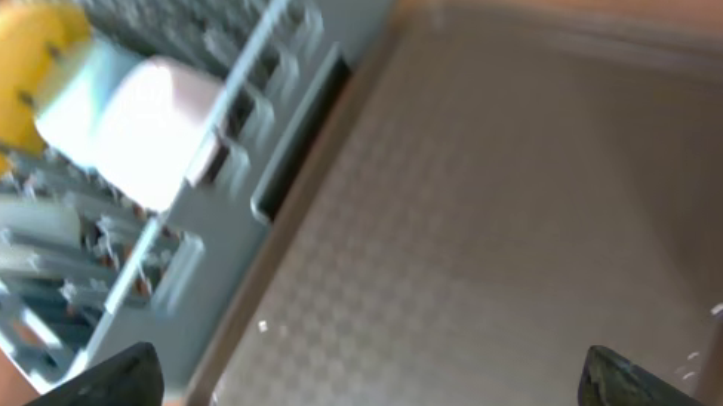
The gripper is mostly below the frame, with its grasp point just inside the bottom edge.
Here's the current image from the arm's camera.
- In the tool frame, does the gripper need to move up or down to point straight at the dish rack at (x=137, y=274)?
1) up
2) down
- 2) down
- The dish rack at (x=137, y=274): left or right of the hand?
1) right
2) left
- 2) left
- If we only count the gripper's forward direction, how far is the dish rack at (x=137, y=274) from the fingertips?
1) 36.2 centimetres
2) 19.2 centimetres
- 2) 19.2 centimetres
